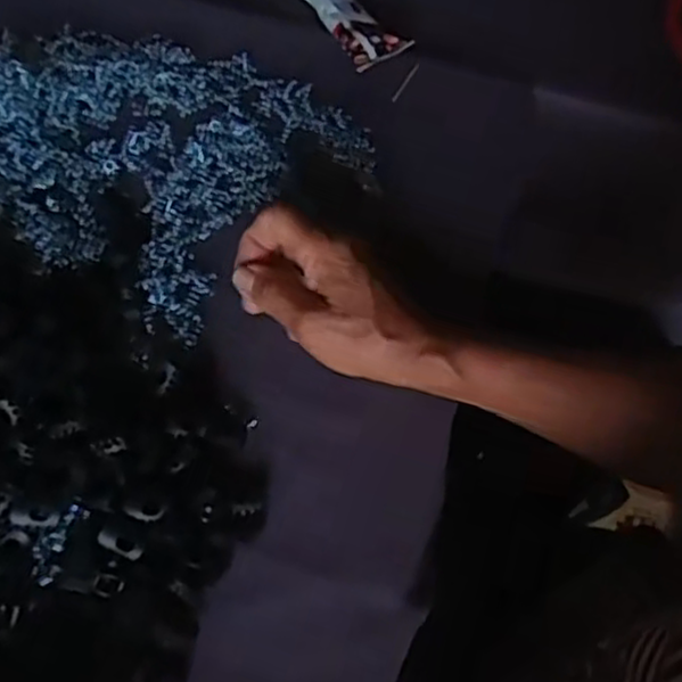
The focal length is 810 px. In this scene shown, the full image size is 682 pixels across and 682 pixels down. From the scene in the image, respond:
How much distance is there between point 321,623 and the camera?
403 mm

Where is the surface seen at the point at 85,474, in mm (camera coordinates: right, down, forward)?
(-117, 60, 397)

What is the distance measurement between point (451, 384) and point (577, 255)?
1.322 feet

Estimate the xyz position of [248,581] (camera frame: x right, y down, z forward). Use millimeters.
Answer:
(-43, 114, 410)

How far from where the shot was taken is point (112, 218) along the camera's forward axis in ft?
1.655

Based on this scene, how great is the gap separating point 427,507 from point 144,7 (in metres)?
0.436

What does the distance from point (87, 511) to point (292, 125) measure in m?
0.284

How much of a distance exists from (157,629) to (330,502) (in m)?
0.099

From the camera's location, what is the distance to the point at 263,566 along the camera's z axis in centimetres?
41.4

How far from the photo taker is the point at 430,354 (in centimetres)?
41.3

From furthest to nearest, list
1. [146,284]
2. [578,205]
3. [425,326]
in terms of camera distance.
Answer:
1. [578,205]
2. [146,284]
3. [425,326]

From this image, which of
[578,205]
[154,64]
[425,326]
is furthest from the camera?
[578,205]

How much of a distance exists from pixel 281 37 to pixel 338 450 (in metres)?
0.350

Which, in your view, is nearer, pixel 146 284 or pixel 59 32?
pixel 146 284

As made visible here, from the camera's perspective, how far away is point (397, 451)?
0.443 meters

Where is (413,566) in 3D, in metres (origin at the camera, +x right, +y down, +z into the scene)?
(0.038, 0.111, 0.420)

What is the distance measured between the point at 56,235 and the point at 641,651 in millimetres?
378

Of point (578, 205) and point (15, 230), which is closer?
point (15, 230)

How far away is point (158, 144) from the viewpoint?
0.536 meters

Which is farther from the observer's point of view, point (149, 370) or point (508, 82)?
point (508, 82)

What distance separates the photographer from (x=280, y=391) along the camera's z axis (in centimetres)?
45.2

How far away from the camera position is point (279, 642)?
0.398m

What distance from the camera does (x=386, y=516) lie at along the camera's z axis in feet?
1.412
